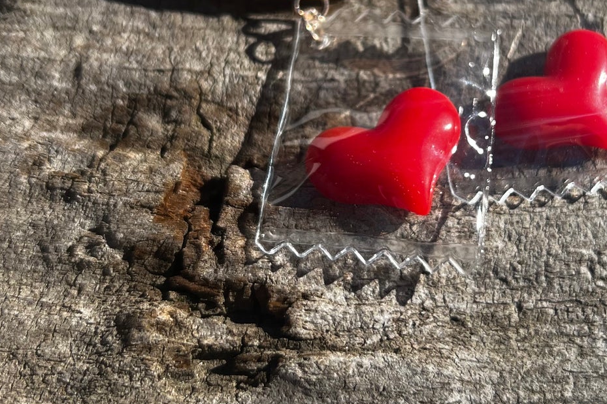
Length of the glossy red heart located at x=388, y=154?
~1.9 cm
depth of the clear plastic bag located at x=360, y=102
~17.1 cm
